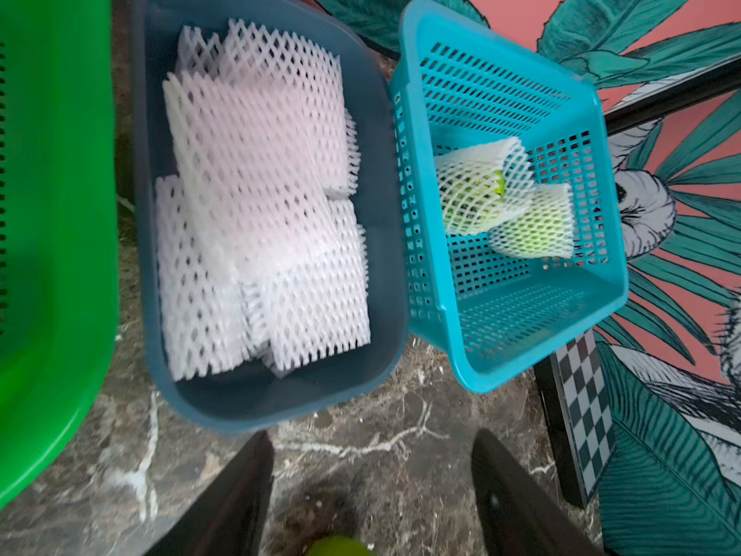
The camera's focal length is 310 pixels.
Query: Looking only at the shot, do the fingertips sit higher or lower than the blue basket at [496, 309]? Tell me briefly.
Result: The fingertips are lower in the shot.
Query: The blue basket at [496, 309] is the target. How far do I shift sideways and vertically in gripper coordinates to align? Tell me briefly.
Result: It's 142 mm to the right and 107 mm down.
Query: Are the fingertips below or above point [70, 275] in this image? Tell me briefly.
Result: The fingertips appear below point [70, 275] in the image.
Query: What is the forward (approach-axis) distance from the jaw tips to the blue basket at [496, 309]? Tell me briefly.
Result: 230 mm in the pointing direction.
